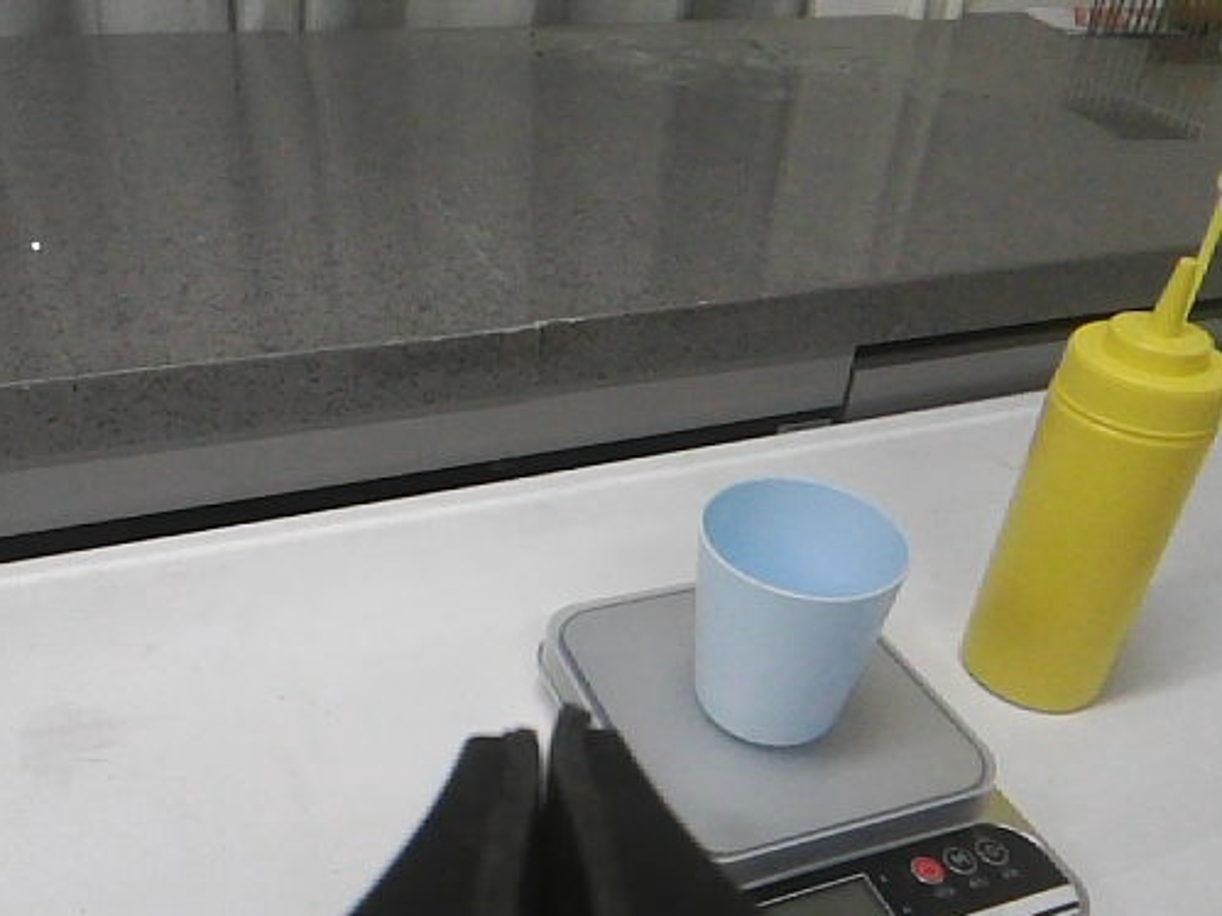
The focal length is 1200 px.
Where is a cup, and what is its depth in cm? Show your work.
Position in the image: (802, 564)
Opposite edges: (786, 745), (810, 481)
Size in the image = √((810 − 786)² + (745 − 481)²) = 265 px
Physical size ≈ 9.9 cm
Distance = focal length × physical size / size in the image = 1200 × 9.9 / 265 = 44.8 cm
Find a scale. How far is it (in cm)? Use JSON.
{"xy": [873, 838], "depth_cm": 44.2}
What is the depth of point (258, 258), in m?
0.651
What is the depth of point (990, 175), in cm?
85.7
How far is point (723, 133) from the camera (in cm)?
90.0
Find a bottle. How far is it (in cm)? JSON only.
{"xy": [1139, 390], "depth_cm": 45.6}
